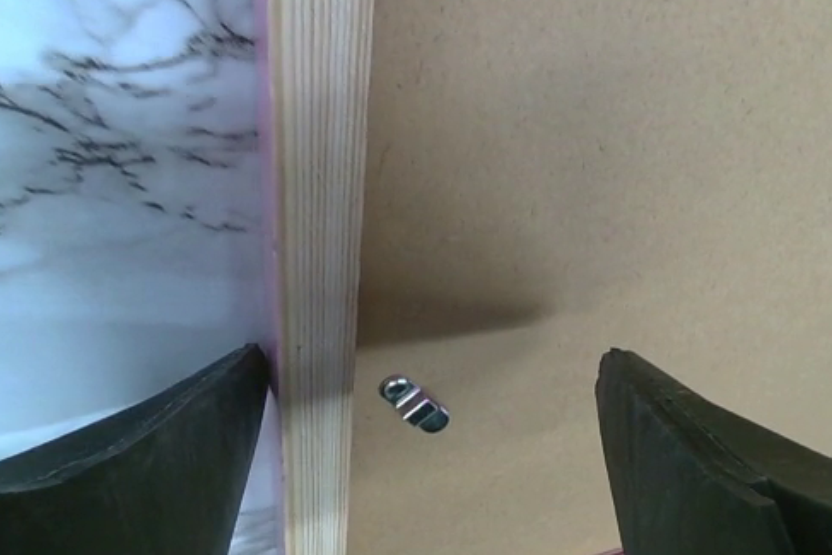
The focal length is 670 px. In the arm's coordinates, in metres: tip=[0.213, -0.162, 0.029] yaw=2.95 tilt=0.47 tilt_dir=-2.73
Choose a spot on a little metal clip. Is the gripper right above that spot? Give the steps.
Little metal clip: at (416, 407)
Where the gripper would land: (411, 325)
Offset right in the picture ≈ -0.001 m
Offset up in the picture ≈ -0.028 m
Picture right, in the arm's axes = (cos(yaw), sin(yaw)) = (cos(2.95), sin(2.95)) = (-0.982, 0.190)
Picture up, in the arm's axes = (-sin(yaw), cos(yaw)) = (-0.190, -0.982)
Move = offset right · picture right + offset up · picture up = -0.001 · (-0.982, 0.190) + (-0.028) · (-0.190, -0.982) = (0.006, 0.027) m
Target = tip + move = (0.213, -0.162) + (0.006, 0.027) = (0.219, -0.135) m
Length of the move = √(0.006² + 0.027²) = 0.028 m
Lined up (within 0.02 m)? 0.028 ≥ 0.02, so no
